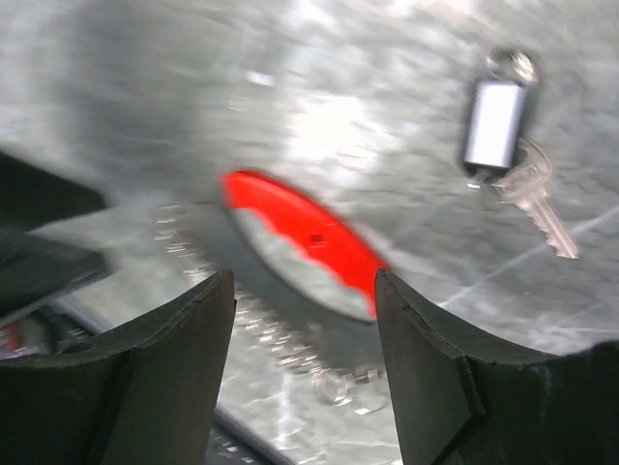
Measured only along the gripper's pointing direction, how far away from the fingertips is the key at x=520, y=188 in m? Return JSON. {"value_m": 0.028}
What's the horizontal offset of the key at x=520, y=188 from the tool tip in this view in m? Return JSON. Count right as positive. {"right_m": 0.086}
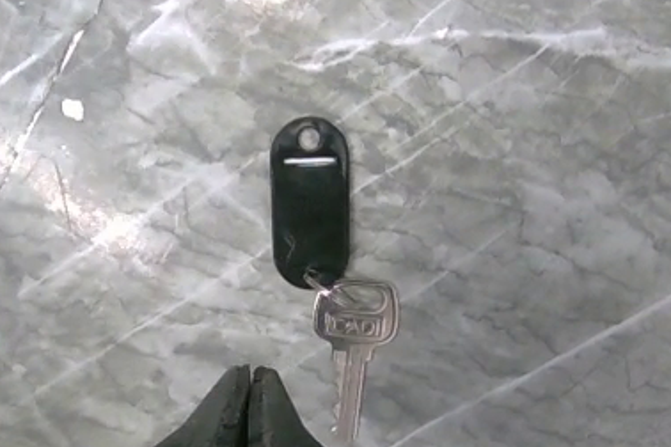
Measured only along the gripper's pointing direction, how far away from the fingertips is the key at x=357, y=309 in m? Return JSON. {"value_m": 0.049}
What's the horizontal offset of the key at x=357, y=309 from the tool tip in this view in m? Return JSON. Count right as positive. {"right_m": 0.030}
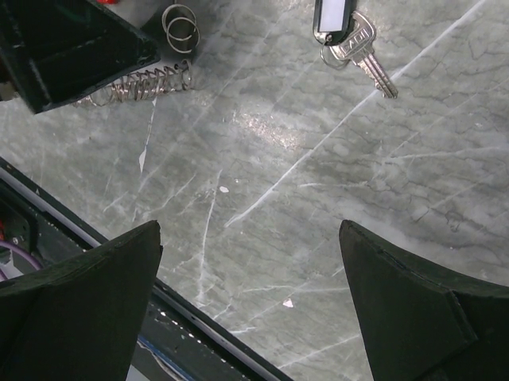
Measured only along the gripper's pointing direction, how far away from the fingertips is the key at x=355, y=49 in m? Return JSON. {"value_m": 0.095}
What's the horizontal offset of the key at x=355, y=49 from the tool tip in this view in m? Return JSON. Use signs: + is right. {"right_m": 0.059}
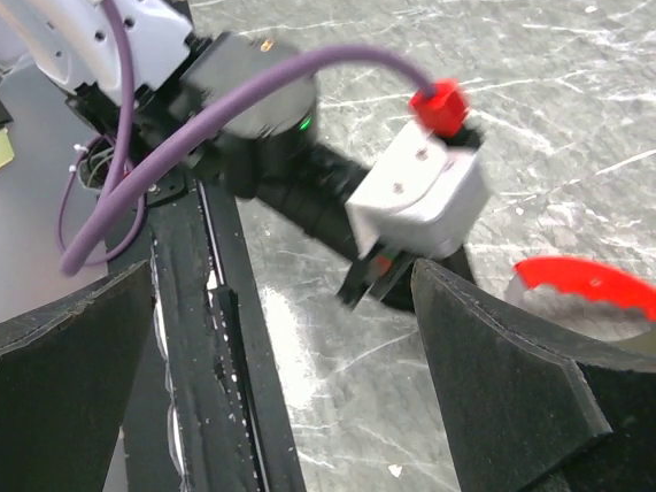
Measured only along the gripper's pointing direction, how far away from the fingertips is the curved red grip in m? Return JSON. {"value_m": 0.096}
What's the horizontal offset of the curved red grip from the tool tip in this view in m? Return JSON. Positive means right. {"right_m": 0.232}
